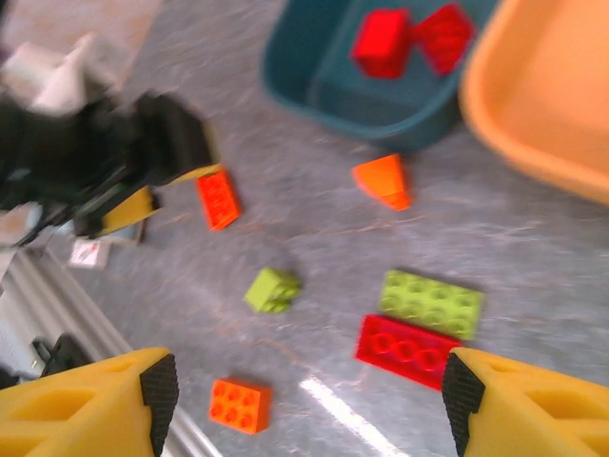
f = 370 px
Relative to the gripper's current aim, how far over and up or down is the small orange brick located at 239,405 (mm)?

57 to the left, 190 down

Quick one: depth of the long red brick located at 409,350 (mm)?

243

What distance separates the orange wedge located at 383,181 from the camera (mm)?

263

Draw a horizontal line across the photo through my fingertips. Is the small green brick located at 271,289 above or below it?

above

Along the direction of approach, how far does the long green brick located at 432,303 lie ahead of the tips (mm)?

133

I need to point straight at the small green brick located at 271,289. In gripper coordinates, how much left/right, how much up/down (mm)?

29 to the left, 100 down

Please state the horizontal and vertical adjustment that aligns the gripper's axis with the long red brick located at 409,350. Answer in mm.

66 to the right, 108 down

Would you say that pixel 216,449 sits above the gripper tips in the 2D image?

no

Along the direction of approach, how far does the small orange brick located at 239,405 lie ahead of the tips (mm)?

138

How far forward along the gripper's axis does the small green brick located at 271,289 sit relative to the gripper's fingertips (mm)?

171

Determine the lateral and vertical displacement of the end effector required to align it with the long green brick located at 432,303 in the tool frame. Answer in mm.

83 to the right, 84 down

